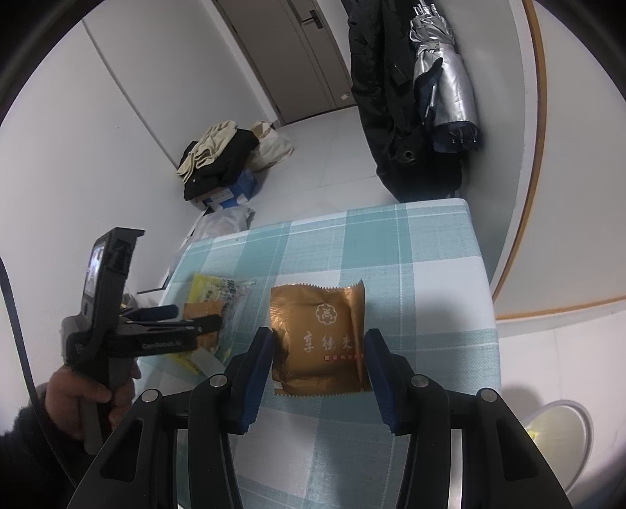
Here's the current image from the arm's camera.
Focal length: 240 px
How far off is the surface at (524, 252) from whoever took this picture? Reply in plain English.
Answer: About 23.9 cm from the camera.
Where along the depth axis is the gold snack wrapper near (319, 338), counting from the camera? Reply in plain English.
Answer: About 12.0 cm from the camera.
in the picture how much farther away the surface at (213, 194) is than the blue checked tablecloth near (430, 282)
Reply in plain English.
Answer: Roughly 108.5 cm farther from the camera.
Could you estimate how far the surface at (453, 211) is from the camera? Reply in plain English.
Answer: 22.5 cm or so.
Work out which of the surface at (125, 247) and the surface at (241, 333) is closer to the camera. Reply in plain English.
Answer: Going with the surface at (125, 247).
So how far away from us is the surface at (359, 182) in this picture? Reply in plain English.
Answer: 105.2 cm.
I need to know if the surface at (155, 197) is closer than 41 cm to the camera.
Answer: no
